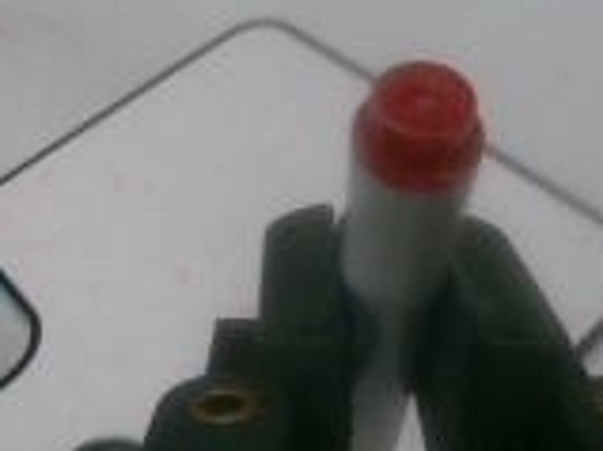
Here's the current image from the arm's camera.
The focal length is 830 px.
Quick check: how far is the surface at <13, 149> from the surface at <149, 358>? Use centimeters.
Answer: 12.6
From where this photo was taken, how far away is the surface at <149, 358>? Use centimeters.
Answer: 26.2
From the camera's point of view, how much farther is the surface at <278, 77> than the surface at <54, 373>? Use centimeters.
Answer: 7.7
